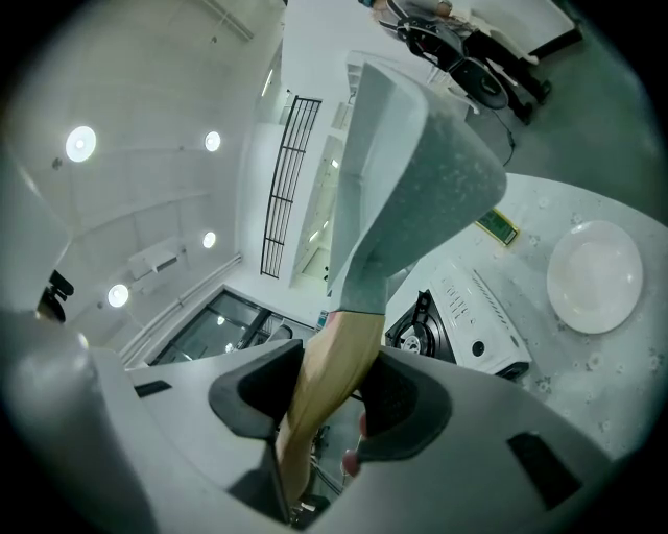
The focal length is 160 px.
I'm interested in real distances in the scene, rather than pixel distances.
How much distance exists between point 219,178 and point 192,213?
140.0cm

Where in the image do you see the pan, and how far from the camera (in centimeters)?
(409, 172), 7.3 centimeters

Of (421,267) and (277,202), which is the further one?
(277,202)

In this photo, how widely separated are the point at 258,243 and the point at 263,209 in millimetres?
1327

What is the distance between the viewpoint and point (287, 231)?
4940 mm

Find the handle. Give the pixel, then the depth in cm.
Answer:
(326,379), 8.0 cm

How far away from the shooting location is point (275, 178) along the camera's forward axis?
14.044ft

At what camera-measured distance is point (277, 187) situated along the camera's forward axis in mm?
4407

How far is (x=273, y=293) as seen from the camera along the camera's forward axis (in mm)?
5487

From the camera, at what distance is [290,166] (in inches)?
159.86

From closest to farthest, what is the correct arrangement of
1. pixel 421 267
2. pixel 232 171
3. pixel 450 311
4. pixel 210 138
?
1. pixel 450 311
2. pixel 421 267
3. pixel 210 138
4. pixel 232 171

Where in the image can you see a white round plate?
(595, 274)

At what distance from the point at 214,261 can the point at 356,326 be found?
7.017m

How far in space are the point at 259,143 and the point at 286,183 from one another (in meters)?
1.586

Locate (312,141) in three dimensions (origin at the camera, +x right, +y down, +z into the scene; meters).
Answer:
(-0.532, -3.275, 3.518)

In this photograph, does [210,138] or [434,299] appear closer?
[434,299]

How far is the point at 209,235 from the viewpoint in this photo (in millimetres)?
4045

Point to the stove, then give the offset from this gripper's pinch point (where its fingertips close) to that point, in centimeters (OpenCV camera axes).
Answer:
(461, 312), offset (23.8, 3.1, 12.5)

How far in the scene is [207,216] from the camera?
442.7 cm

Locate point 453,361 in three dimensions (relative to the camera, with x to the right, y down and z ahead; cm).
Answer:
(20.3, 16.1, 20.4)

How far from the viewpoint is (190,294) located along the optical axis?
3881 millimetres
